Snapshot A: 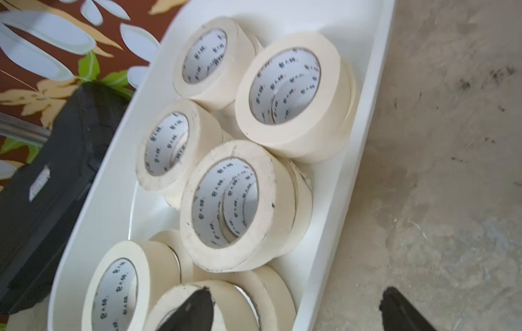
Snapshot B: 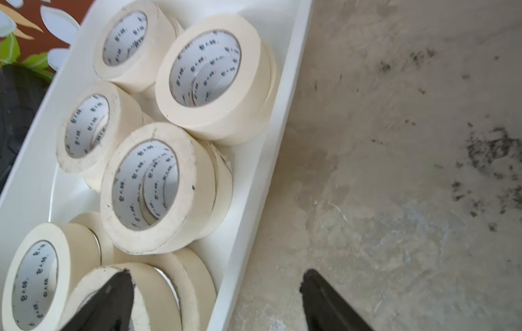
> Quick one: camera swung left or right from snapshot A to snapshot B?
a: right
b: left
a
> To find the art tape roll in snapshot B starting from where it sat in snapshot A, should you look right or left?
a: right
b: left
b
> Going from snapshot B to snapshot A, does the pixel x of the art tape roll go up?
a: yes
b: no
a
